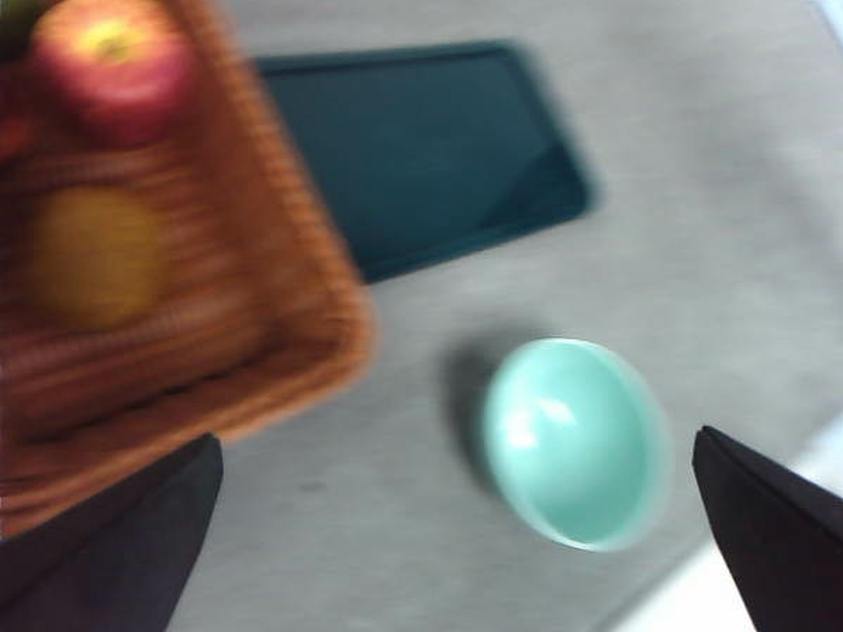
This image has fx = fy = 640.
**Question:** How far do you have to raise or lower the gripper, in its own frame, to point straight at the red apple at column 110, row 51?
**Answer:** Up by 7.3 cm

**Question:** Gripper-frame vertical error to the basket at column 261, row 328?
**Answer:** Down by 7.2 cm

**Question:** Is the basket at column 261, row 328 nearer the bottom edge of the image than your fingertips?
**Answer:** No

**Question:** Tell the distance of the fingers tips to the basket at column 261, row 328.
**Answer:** 26.0 cm

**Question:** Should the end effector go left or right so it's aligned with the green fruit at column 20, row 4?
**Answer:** Left

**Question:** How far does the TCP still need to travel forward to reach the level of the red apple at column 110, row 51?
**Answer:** 22.3 cm

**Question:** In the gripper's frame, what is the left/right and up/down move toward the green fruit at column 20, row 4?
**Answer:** Left by 21.6 cm; up by 9.5 cm

